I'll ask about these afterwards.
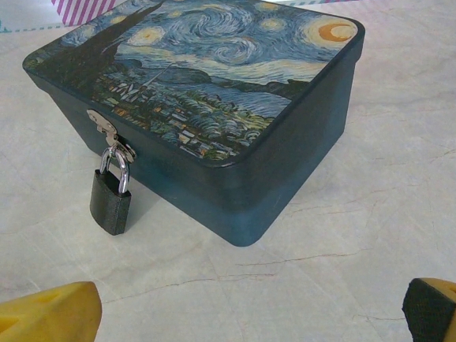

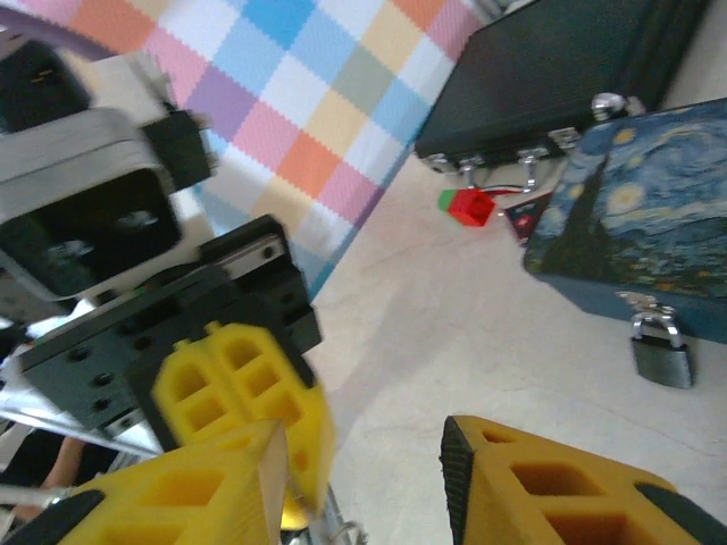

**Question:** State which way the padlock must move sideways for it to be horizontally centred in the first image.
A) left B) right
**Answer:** B

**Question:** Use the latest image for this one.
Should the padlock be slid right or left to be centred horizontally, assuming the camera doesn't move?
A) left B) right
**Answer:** A

